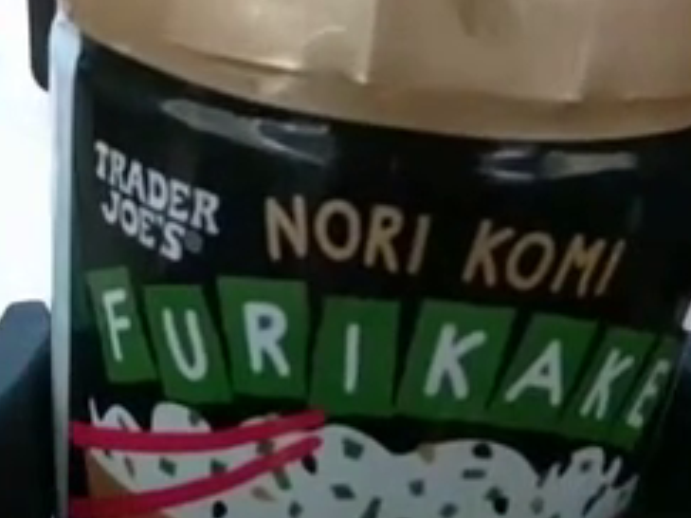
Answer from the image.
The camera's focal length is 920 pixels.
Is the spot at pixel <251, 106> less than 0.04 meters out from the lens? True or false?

False

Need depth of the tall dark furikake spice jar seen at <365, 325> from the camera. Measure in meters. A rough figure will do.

0.07 meters

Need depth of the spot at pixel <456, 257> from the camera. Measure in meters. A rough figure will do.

0.06 meters

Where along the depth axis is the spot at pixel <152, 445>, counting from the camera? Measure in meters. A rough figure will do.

0.07 meters

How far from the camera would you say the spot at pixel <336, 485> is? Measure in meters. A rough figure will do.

0.07 meters

